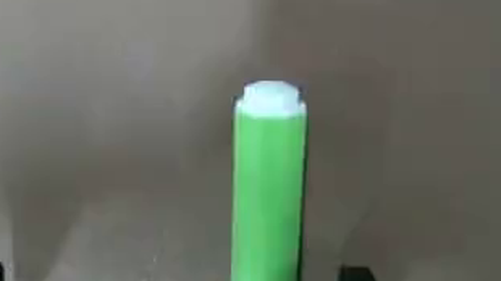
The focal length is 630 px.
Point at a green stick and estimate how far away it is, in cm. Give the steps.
Pixel: (267, 264)
Edges: (232, 267), (300, 269)
Size in the image = sqrt((300 - 232)**2 + (269 - 267)**2) = 68 px
True size ~ 1.6 cm
Depth = focal length * true size / size in the image = 630 * 1.6 / 68 = 14.8 cm
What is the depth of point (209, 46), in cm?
14.3
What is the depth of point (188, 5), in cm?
14.2
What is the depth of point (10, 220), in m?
0.15
